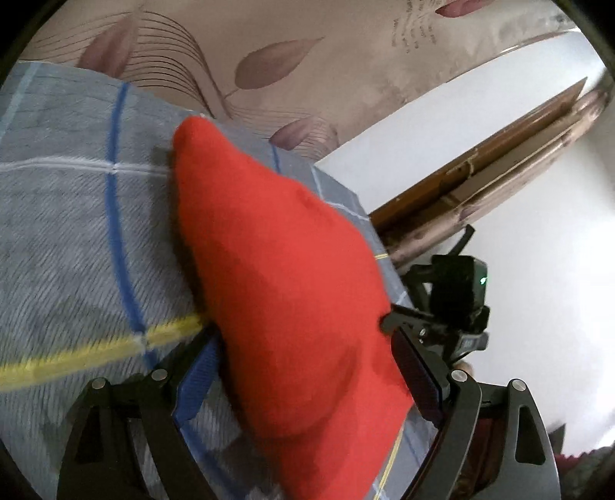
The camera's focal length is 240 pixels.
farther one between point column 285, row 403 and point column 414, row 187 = point column 414, row 187
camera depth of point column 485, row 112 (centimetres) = 42
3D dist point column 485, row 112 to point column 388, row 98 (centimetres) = 42
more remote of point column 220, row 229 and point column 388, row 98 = point column 388, row 98
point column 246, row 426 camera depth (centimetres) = 10
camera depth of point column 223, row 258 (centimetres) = 11
